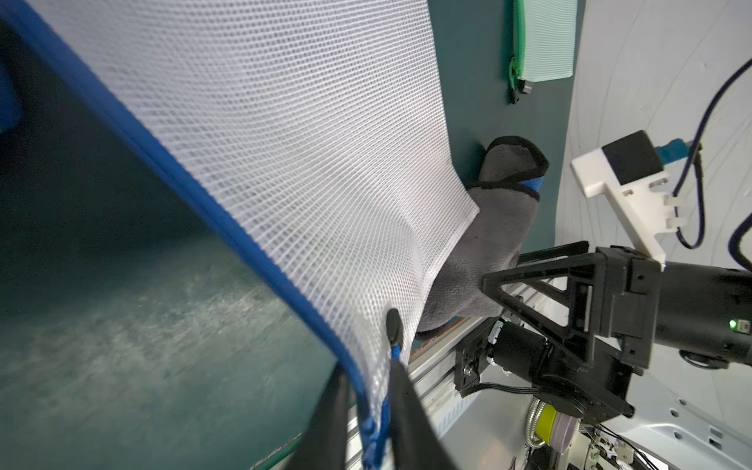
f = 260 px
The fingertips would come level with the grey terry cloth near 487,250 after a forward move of 138 millimetres.
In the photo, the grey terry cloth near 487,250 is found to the right of the gripper.
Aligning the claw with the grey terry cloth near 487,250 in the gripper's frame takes 101 millimetres right and 32 millimetres down.
